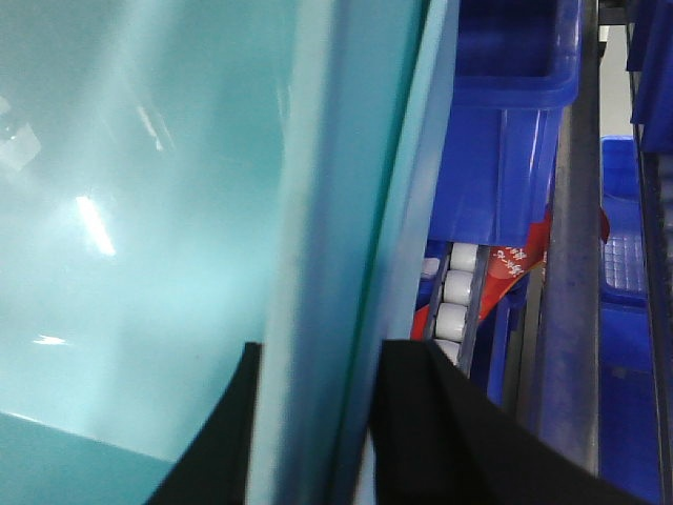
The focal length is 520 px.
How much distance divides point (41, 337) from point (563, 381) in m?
0.303

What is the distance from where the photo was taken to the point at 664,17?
0.419 meters

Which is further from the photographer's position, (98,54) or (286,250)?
(98,54)

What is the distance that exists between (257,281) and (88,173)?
0.087 m

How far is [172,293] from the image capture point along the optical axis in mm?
224

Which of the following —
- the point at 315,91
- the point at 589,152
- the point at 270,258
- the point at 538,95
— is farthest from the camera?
the point at 589,152

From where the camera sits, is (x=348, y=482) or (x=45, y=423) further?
(x=45, y=423)

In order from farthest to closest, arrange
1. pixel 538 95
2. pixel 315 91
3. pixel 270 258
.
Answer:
pixel 538 95 > pixel 270 258 > pixel 315 91

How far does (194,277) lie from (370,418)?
143 mm

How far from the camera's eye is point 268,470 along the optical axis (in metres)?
0.073

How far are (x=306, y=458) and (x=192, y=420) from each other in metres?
0.159

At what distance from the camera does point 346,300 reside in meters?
0.091

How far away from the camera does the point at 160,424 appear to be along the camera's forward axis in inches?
8.74

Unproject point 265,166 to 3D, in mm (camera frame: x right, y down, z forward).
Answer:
(-31, -30, 228)

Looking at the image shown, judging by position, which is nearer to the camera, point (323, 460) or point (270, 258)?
point (323, 460)

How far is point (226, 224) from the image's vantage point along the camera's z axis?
22.6 centimetres

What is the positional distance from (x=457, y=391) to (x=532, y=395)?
30.5 cm

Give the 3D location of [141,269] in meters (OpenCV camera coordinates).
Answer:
(-0.084, 0.015, 0.225)

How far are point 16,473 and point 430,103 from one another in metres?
0.212

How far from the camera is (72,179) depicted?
0.740 ft

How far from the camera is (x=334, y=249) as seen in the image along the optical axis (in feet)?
0.270

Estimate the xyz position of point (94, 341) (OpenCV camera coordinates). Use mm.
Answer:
(-103, 45, 224)

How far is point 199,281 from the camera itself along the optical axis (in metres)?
0.223
